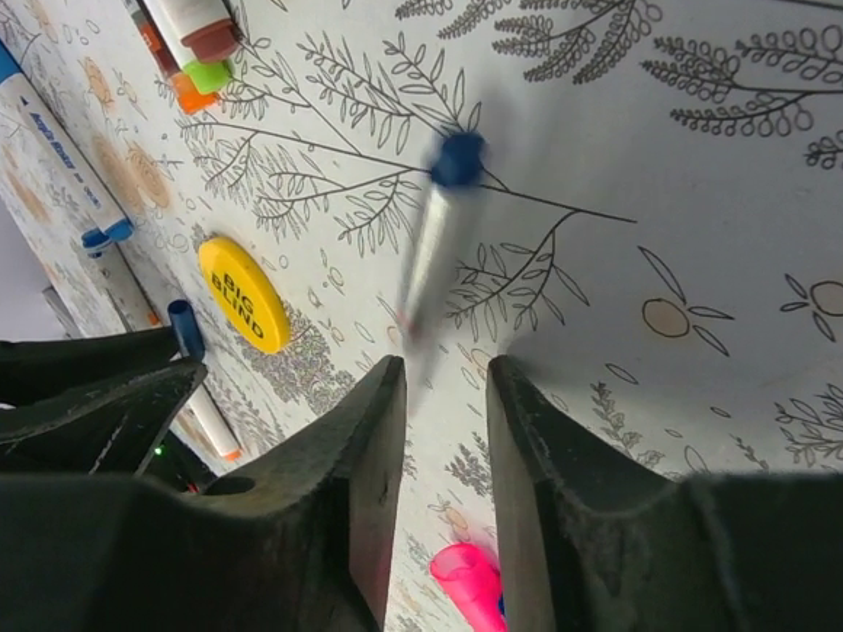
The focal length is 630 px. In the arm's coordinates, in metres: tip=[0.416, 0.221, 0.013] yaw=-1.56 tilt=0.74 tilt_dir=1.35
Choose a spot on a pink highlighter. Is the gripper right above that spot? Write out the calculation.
Pink highlighter: pixel (462, 570)
Where the gripper would land: (472, 345)
Error right in the picture ≈ 0.005 m
Error up in the picture ≈ -0.102 m
Picture right, in the arm's axes = (cos(yaw), sin(yaw)) = (cos(-1.56), sin(-1.56)) = (0.011, -1.000)
Picture up, in the arm's axes = (-sin(yaw), cos(yaw)) = (1.000, 0.011)
Move = error right · picture right + error up · picture up = 0.005 · (0.011, -1.000) + (-0.102) · (1.000, 0.011) = (-0.102, -0.006) m
Goal = tip + move = (0.416, 0.221) + (-0.102, -0.006) = (0.314, 0.215) m
Distance to move = √((-0.102)² + (-0.006)²) = 0.102 m
Lined up (within 0.02 m)? 0.102 ≥ 0.02, so no
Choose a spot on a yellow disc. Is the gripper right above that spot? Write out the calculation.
Yellow disc: pixel (240, 286)
Where the gripper would land: (472, 345)
Error right in the picture ≈ -0.106 m
Error up in the picture ≈ -0.040 m, ignoring height (the point only appears above the landing spot because of the viewpoint)
Picture right, in the arm's axes = (cos(yaw), sin(yaw)) = (cos(-1.56), sin(-1.56)) = (0.011, -1.000)
Picture up, in the arm's axes = (-sin(yaw), cos(yaw)) = (1.000, 0.011)
Move = error right · picture right + error up · picture up = -0.106 · (0.011, -1.000) + (-0.040) · (1.000, 0.011) = (-0.041, 0.106) m
Goal = tip + move = (0.416, 0.221) + (-0.041, 0.106) = (0.375, 0.327) m
Distance to move = √((-0.041)² + 0.106²) = 0.114 m
Lined up (within 0.02 m)? 0.114 ≥ 0.02, so no
